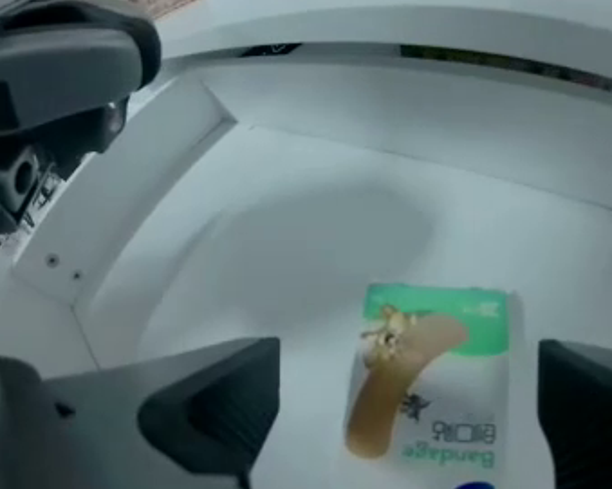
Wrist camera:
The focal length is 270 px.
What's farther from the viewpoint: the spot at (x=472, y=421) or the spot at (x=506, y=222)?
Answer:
the spot at (x=506, y=222)
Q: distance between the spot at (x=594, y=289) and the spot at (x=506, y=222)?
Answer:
68mm
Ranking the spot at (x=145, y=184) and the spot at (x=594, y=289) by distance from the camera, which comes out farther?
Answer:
the spot at (x=145, y=184)
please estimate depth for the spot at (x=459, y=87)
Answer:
114mm
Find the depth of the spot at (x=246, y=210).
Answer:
240mm
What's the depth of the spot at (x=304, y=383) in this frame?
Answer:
150mm
